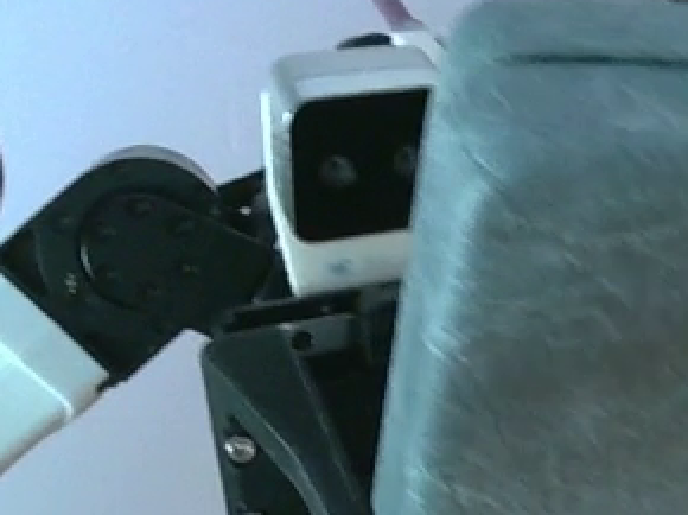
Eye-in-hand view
Input: Tell me the distance between the camera and the point at (480, 326).
Output: 10.8 centimetres
Input: Tell me the distance between the camera and the point at (155, 449).
Output: 67.6 centimetres
Input: Tell me the distance between the camera and the point at (314, 77).
Output: 22.2 centimetres
